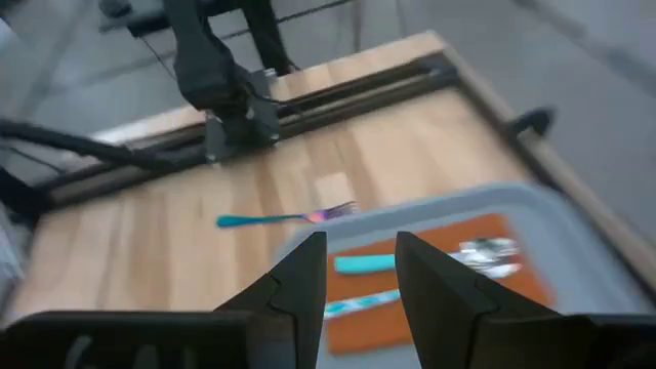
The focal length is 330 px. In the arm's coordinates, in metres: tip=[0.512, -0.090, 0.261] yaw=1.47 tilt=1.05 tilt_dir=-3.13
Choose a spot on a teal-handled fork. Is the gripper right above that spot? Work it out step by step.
Teal-handled fork: at (288, 217)
Spot straight below the gripper: below the picture
Error right in the picture ~ -0.122 m
Error up in the picture ~ 0.200 m
Picture right, in the arm's axes = (cos(yaw), sin(yaw)) = (cos(1.47), sin(1.47)) = (0.101, 0.995)
Picture up, in the arm's axes = (-sin(yaw), cos(yaw)) = (-0.995, 0.101)
Move = error right * picture right + error up * picture up = -0.122 * (0.101, 0.995) + 0.200 * (-0.995, 0.101) = (-0.211, -0.101) m
Goal = tip + move = (0.512, -0.090) + (-0.211, -0.101) = (0.301, -0.191) m
Length of the move = sqrt((-0.211)**2 + (-0.101)**2) = 0.234 m
Lined up (within 0.02 m)? 0.234 >= 0.02, so no
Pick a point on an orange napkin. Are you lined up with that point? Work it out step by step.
Orange napkin: at (490, 228)
Spot straight below the gripper: below the picture
Error right in the picture ~ 0.127 m
Error up in the picture ~ 0.151 m
Picture right, in the arm's axes = (cos(yaw), sin(yaw)) = (cos(1.47), sin(1.47)) = (0.101, 0.995)
Picture up, in the arm's axes = (-sin(yaw), cos(yaw)) = (-0.995, 0.101)
Move = error right * picture right + error up * picture up = 0.127 * (0.101, 0.995) + 0.151 * (-0.995, 0.101) = (-0.137, 0.142) m
Goal = tip + move = (0.512, -0.090) + (-0.137, 0.142) = (0.375, 0.052) m
Length of the move = sqrt((-0.137)**2 + 0.142**2) = 0.197 m
Lined up (within 0.02 m)? 0.197 >= 0.02, so no
